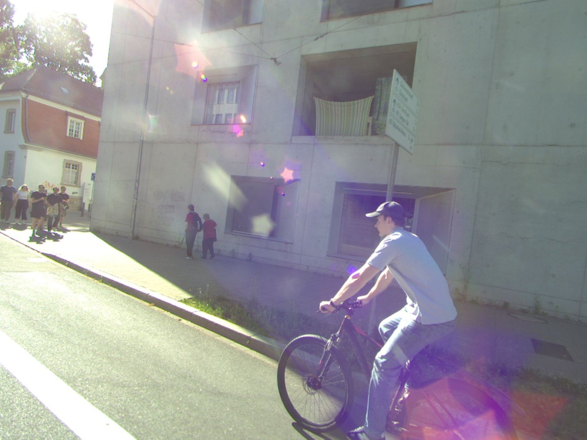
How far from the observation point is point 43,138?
27387 mm

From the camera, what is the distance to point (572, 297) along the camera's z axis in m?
7.70

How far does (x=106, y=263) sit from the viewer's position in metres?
8.98

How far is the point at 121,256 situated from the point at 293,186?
5.33m

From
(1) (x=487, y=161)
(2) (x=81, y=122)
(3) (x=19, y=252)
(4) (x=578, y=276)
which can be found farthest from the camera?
(2) (x=81, y=122)

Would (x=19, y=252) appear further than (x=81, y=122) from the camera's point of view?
No

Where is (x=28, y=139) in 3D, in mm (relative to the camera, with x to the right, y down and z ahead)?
(-18683, -5449, 26297)

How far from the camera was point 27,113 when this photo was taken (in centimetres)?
2634

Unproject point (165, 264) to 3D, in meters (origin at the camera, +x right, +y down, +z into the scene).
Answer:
(-3.34, 1.14, 9.52)

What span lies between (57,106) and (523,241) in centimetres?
3217

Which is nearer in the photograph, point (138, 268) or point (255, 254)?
point (138, 268)

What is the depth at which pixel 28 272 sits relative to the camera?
7.52 meters

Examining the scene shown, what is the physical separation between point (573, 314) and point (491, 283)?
168 centimetres

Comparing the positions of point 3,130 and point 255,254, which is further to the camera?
point 3,130

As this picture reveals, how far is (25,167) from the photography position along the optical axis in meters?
26.6

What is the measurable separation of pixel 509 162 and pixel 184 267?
8.37 meters

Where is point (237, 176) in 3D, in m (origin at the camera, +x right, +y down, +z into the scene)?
(-1.89, -1.42, 12.40)

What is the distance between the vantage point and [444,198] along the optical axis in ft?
30.2

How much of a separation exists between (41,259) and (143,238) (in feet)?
16.3

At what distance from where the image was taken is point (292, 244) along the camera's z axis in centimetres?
1119

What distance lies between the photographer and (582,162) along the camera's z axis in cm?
774

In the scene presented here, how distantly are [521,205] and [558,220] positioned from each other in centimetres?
78

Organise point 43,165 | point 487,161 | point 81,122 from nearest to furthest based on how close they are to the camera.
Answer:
point 487,161, point 43,165, point 81,122
